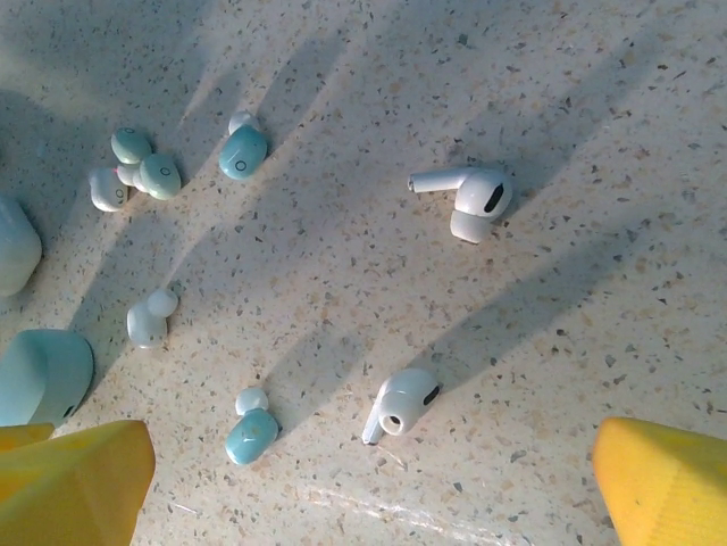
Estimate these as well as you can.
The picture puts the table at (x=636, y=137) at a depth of 0.12 m.
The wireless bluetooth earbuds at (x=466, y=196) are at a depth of 0.13 m.
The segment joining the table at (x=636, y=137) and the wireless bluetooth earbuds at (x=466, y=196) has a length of 0.05 m.
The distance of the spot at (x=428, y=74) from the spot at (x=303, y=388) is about 0.12 m.
